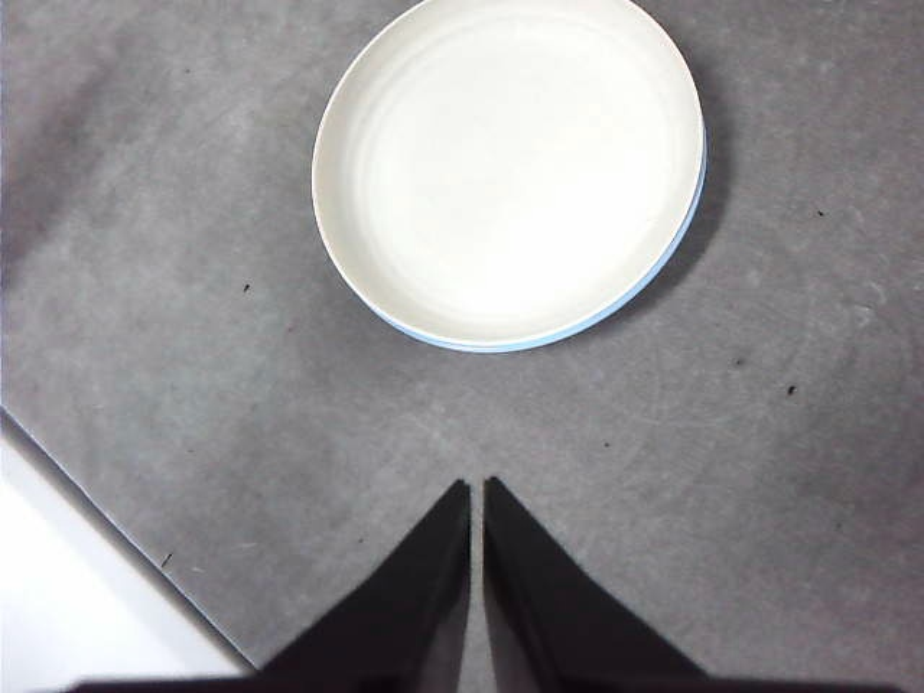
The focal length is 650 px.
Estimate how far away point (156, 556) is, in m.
0.360
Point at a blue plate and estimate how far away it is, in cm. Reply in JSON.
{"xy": [672, 241], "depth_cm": 29.7}
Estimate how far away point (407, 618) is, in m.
0.076
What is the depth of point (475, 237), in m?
0.351
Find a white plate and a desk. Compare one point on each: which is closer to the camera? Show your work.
White plate: at (508, 165), depth ~ 35.8 cm
Desk: at (807, 478), depth ~ 28.1 cm
Depths: 28.1 < 35.8
Answer: desk
